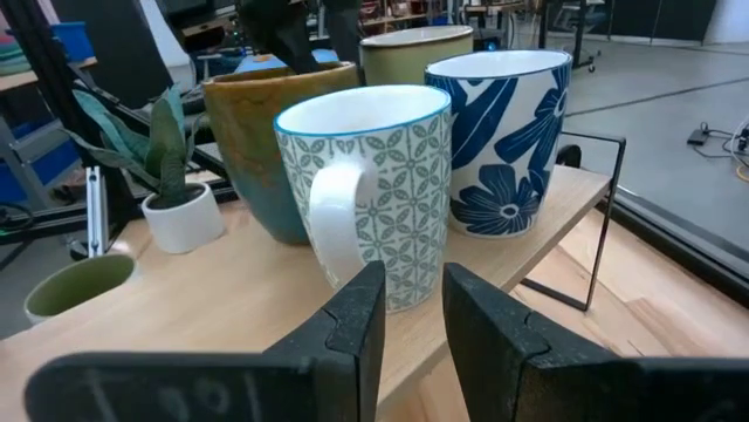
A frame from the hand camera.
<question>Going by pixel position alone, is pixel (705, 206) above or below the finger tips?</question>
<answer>above</answer>
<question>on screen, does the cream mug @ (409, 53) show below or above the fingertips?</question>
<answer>above</answer>
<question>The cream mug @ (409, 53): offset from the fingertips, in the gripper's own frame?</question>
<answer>0.014 metres right, 0.069 metres up, 0.229 metres forward</answer>
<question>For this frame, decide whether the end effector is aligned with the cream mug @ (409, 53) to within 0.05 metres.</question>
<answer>no</answer>
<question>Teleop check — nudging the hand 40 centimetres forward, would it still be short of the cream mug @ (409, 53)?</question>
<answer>no</answer>
